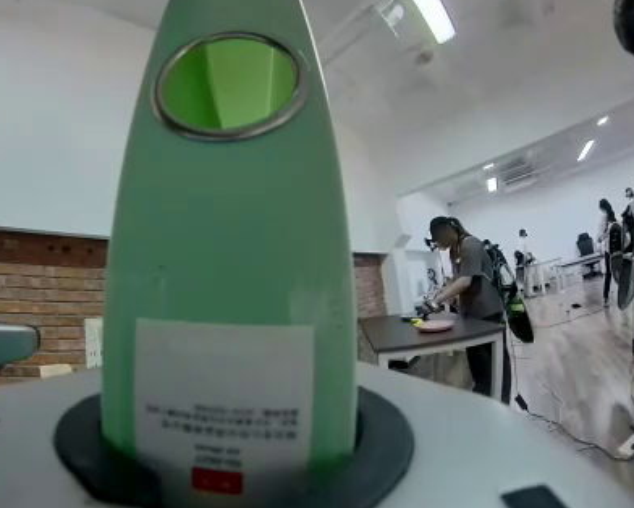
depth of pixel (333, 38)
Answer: 1.4m
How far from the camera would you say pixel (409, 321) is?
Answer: 2.1m
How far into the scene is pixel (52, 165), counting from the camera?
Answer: 0.6m
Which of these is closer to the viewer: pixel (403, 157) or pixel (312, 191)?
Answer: pixel (312, 191)
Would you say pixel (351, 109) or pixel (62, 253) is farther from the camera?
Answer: pixel (351, 109)
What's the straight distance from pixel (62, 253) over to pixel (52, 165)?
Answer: 0.4m
